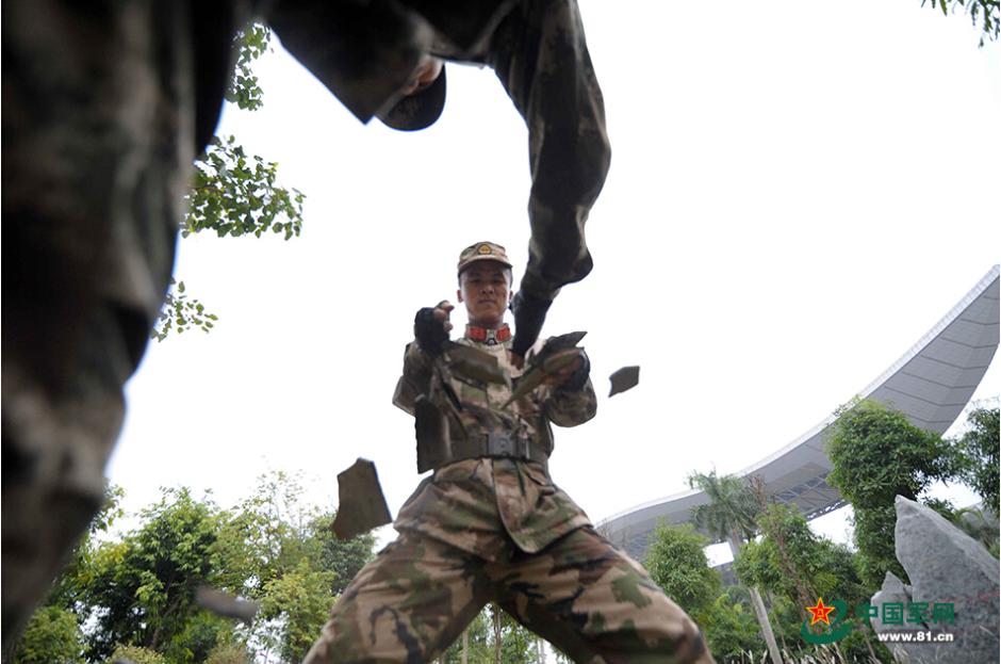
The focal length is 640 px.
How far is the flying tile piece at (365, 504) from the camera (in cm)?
205.5
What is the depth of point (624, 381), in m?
2.266
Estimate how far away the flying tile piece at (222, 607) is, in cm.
167.9
